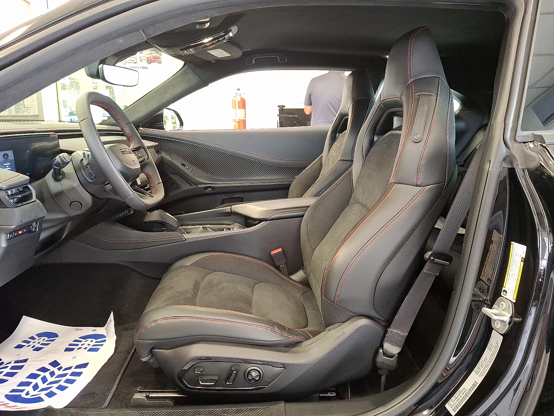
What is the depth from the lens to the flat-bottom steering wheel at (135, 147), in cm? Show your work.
Edges: (83, 93), (153, 206)
Real size across the line of sight ~ 37.5 cm
Size in pixels = sqrt((153 - 83)**2 + (206 - 93)**2) = 133 px
Focal length ~ 400 px
Distance from the camera = focal length * real size / size in pixels = 400 * 37.5 / 133 = 112.8 cm
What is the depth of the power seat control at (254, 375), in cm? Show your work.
Edges: (244, 374), (262, 374)
Real size across the line of sight ~ 4.3 cm
Size in pixels = 262 - 244 = 18 px
Distance from the camera = focal length * real size / size in pixels = 400 * 4.3 / 18 = 95.6 cm
